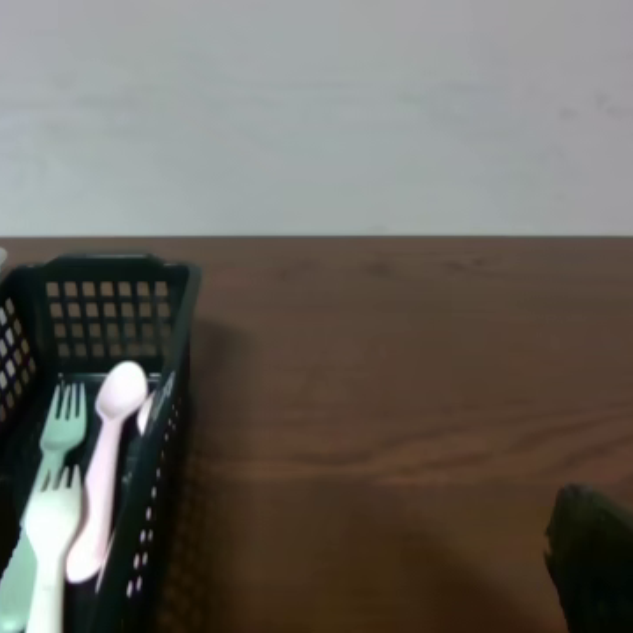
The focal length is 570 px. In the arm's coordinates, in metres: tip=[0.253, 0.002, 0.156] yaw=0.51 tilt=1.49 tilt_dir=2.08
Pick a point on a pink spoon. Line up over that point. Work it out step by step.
Pink spoon: at (109, 466)
Where the gripper would land: below the picture
Gap right in the picture ≈ -0.099 m
Gap up in the picture ≈ 0.162 m
Picture right, in the arm's axes = (cos(yaw), sin(yaw)) = (cos(0.51), sin(0.51)) = (0.873, 0.488)
Picture up, in the arm's axes = (-sin(yaw), cos(yaw)) = (-0.488, 0.873)
Move = gap right * picture right + gap up * picture up = -0.099 * (0.873, 0.488) + 0.162 * (-0.488, 0.873) = (-0.165, 0.093) m
Target = tip + move = (0.253, 0.002) + (-0.165, 0.093) = (0.088, 0.095) m
Length of the move = sqrt((-0.165)^2 + 0.093^2) = 0.189 m
Already lined up (within 0.02 m)? 0.189 >= 0.02, so no
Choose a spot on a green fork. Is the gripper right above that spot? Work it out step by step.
Green fork: at (62, 429)
Where the gripper would land: below the picture
Gap right in the picture ≈ -0.138 m
Gap up in the picture ≈ 0.198 m
Picture right, in the arm's axes = (cos(yaw), sin(yaw)) = (cos(0.51), sin(0.51)) = (0.873, 0.488)
Picture up, in the arm's axes = (-sin(yaw), cos(yaw)) = (-0.488, 0.873)
Move = gap right * picture right + gap up * picture up = -0.138 * (0.873, 0.488) + 0.198 * (-0.488, 0.873) = (-0.217, 0.106) m
Target = tip + move = (0.253, 0.002) + (-0.217, 0.106) = (0.036, 0.108) m
Length of the move = sqrt((-0.217)^2 + 0.106^2) = 0.242 m
Lined up (within 0.02 m)? 0.242 >= 0.02, so no
